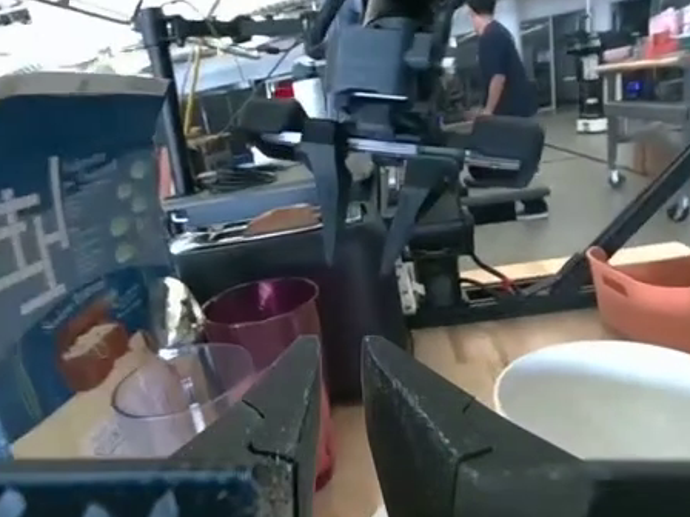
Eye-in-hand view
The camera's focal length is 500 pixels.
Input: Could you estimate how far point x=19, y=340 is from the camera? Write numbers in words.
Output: two hundred thirty-nine millimetres
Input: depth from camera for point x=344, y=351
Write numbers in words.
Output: four hundred eighty millimetres
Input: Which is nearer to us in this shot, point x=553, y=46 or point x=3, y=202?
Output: point x=3, y=202
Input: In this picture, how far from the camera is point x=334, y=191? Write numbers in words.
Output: three hundred twenty-six millimetres
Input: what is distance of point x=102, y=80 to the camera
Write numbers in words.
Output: two hundred eighty-one millimetres
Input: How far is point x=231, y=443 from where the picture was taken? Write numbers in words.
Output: sixty millimetres
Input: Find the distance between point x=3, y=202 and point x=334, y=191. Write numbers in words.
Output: one hundred eighty-nine millimetres
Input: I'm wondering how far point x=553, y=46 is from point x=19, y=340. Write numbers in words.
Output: five thousand six hundred thirty-six millimetres
